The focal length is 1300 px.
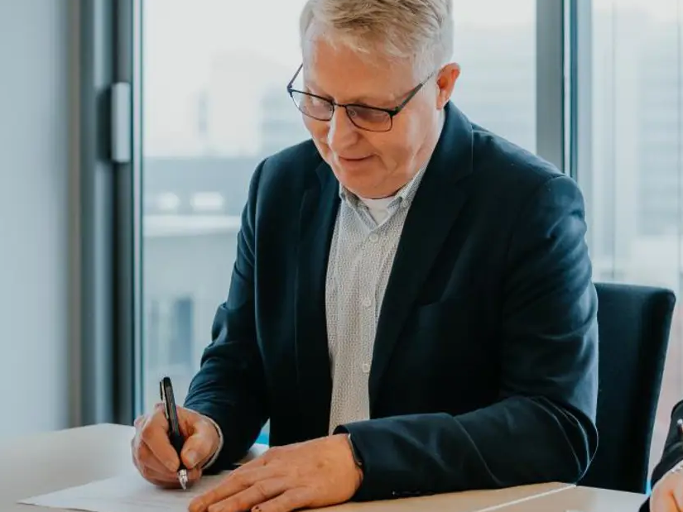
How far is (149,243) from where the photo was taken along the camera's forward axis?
377 cm

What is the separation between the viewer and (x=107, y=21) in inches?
147

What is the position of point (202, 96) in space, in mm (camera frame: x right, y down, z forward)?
(-375, -438, 3644)

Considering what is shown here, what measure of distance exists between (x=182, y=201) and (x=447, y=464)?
217 centimetres

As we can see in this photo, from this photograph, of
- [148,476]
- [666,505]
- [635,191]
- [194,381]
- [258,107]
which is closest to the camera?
[666,505]

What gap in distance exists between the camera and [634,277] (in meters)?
2.83

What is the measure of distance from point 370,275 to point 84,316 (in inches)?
74.9

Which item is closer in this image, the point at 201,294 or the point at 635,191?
the point at 635,191

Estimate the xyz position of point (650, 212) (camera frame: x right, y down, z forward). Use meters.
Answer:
(0.67, -0.10, 2.78)

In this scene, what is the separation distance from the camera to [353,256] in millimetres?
2050

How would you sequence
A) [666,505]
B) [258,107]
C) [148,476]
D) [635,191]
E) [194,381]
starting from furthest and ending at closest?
[258,107]
[635,191]
[194,381]
[148,476]
[666,505]

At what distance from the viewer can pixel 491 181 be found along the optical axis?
1.97m

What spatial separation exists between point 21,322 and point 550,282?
2122 mm

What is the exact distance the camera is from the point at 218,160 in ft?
11.8

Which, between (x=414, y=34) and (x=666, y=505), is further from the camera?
(x=414, y=34)

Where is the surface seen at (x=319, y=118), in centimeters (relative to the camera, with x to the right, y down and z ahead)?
(-3, -20, 195)

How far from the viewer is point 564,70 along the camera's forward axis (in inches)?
113

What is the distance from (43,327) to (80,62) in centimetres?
74

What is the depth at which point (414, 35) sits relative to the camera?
1.90m

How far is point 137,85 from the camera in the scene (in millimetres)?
3740

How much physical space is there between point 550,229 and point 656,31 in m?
1.02

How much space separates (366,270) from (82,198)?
6.19 ft

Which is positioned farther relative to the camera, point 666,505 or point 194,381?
point 194,381
